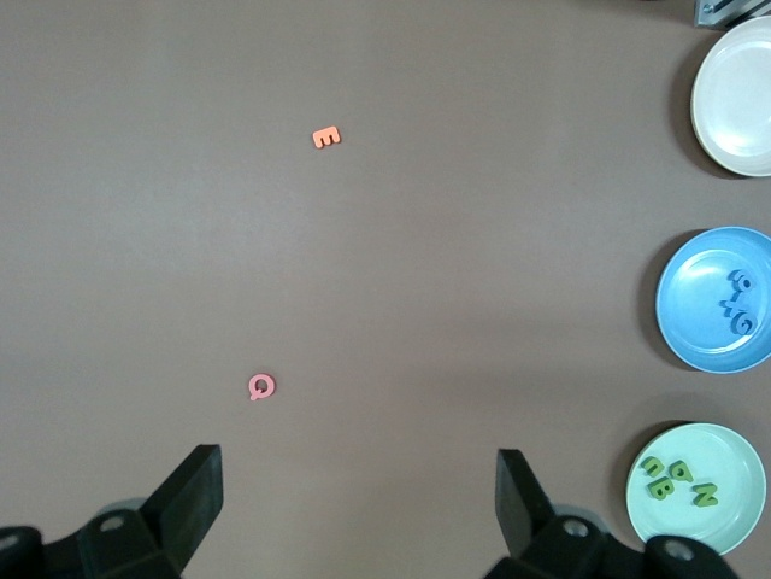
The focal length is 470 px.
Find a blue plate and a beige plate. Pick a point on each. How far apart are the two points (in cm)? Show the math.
Blue plate: at (718, 300), depth ≈ 63.6 cm
Beige plate: at (735, 94), depth ≈ 61.7 cm
Difference in the image plane ≈ 27.5 cm
Depth difference = 63.6 - 61.7 = 1.9 cm
Straight-line distance = √(difference in the image plane² + depth difference²) = √(27.5² + 1.9²) = 27.6 cm
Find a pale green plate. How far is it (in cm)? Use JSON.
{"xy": [696, 489], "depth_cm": 65.6}
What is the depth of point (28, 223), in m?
0.586
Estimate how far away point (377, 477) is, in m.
0.636
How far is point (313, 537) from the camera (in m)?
0.638
